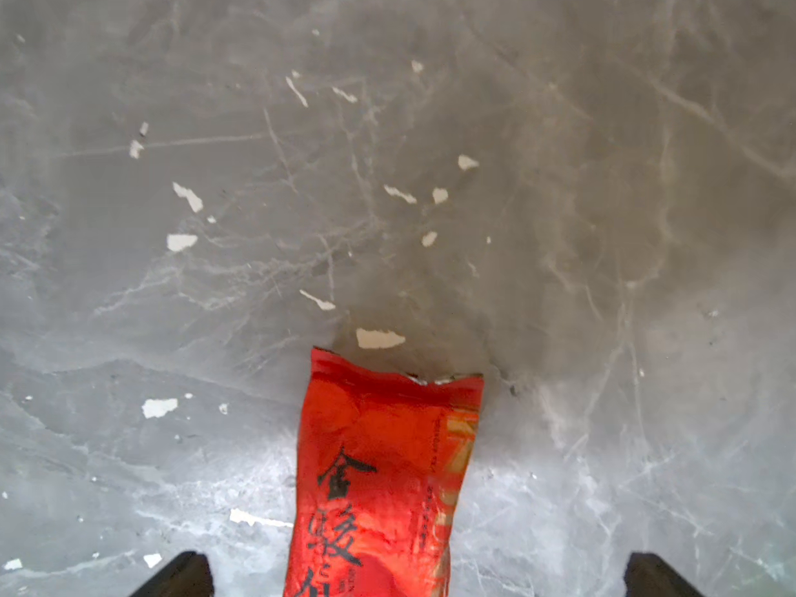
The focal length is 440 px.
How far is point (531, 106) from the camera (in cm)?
14.2
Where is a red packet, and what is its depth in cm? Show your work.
Location: (386, 434)
Endpoints: (297, 502), (450, 527)
Size in pixels = √((450 - 297)² + (527 - 502)²) = 155 px
True size ≈ 4.8 cm
Depth = focal length × true size / size in pixels = 440 × 4.8 / 155 = 13.6 cm
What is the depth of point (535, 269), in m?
0.149
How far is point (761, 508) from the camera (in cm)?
16.4
